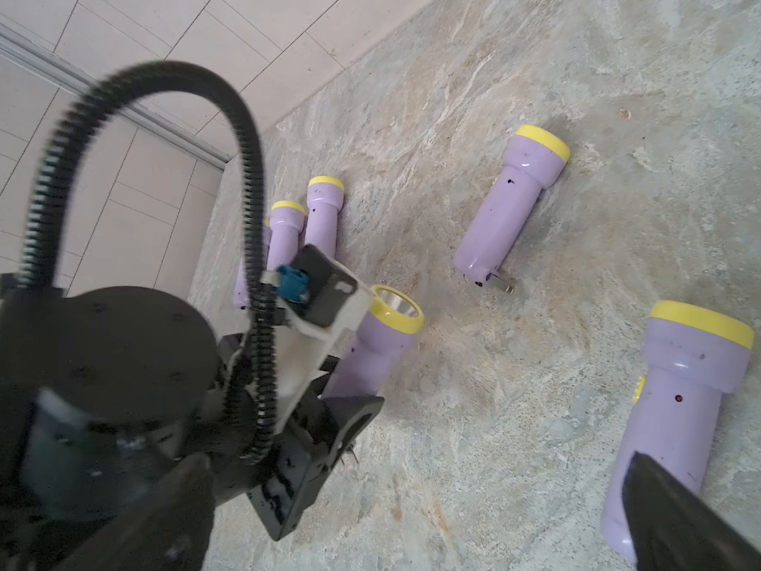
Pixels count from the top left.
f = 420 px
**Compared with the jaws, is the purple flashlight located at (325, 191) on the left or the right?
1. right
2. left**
2.

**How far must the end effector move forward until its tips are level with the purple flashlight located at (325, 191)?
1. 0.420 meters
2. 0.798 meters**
1.

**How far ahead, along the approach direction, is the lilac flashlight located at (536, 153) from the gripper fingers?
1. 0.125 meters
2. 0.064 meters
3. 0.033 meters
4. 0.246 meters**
4.

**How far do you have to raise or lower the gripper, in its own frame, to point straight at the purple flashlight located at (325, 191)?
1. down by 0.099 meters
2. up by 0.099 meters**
1.

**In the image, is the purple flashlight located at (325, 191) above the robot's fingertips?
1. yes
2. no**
1.

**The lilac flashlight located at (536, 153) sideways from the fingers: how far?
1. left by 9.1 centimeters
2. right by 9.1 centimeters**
2.

